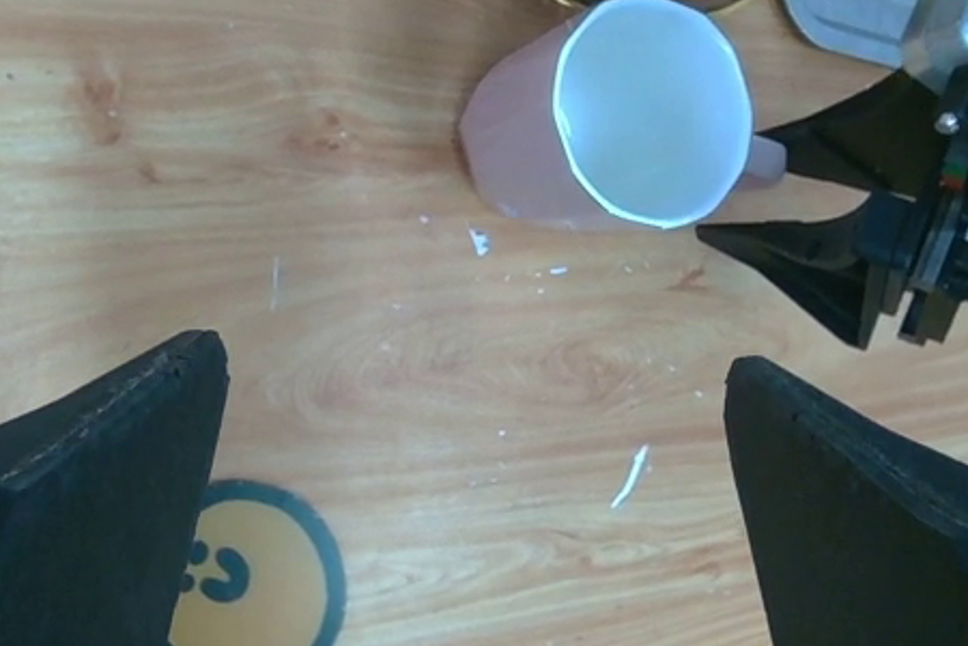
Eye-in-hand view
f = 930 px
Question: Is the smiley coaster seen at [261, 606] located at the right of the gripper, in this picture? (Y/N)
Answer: N.

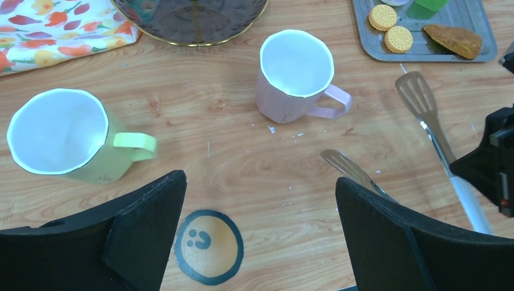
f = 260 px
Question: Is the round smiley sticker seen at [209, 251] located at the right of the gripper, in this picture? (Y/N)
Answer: N.

